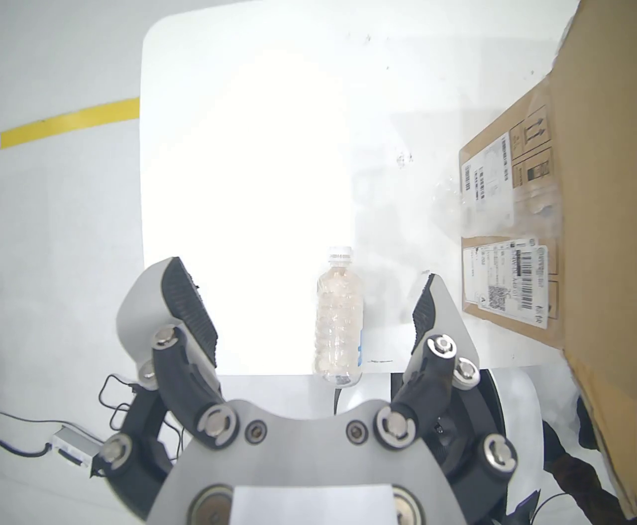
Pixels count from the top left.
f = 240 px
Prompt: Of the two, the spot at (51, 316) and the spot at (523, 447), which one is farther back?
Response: Of the pair the spot at (51, 316) and the spot at (523, 447), the one farther out is the spot at (51, 316).

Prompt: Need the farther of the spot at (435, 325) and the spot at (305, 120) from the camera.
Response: Seen from the camera, of the spot at (435, 325) and the spot at (305, 120) the further one is the spot at (305, 120).

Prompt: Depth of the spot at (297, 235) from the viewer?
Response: The range from the camera to the spot at (297, 235) is 35.7 cm.

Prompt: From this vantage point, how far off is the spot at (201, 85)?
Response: The range from the camera to the spot at (201, 85) is 35.2 cm.

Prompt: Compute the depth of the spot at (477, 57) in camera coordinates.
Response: The z-distance from the camera to the spot at (477, 57) is 32.7 cm.

